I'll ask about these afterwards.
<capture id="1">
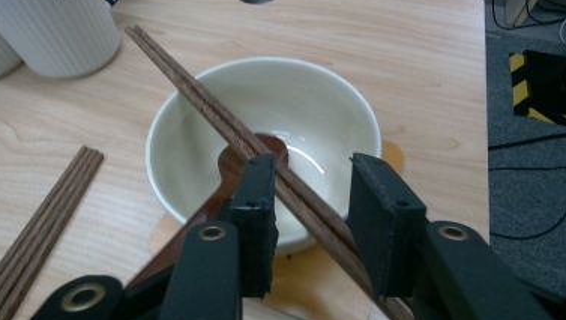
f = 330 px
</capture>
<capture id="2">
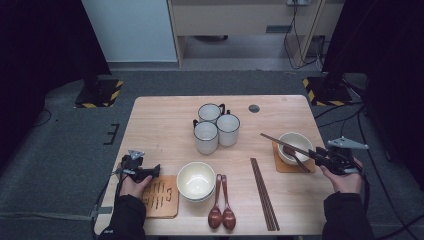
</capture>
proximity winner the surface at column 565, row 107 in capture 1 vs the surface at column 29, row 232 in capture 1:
surface at column 29, row 232 in capture 1
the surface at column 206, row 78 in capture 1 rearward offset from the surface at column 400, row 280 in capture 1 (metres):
0.120
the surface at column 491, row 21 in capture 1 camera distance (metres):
1.342
